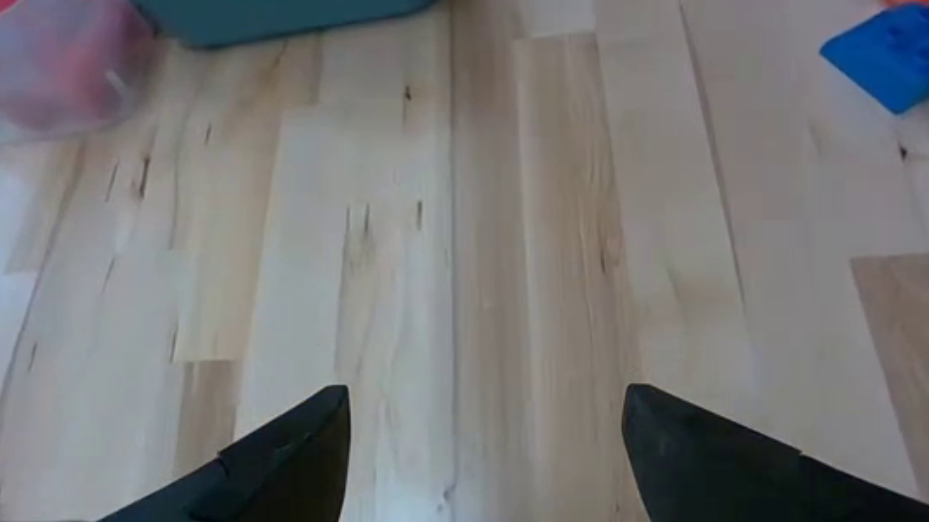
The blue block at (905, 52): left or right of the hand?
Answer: Right
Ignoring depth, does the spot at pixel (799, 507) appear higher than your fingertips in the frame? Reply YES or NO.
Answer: NO
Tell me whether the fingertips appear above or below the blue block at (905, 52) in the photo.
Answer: Below
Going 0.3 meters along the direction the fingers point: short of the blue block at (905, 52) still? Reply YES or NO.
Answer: NO
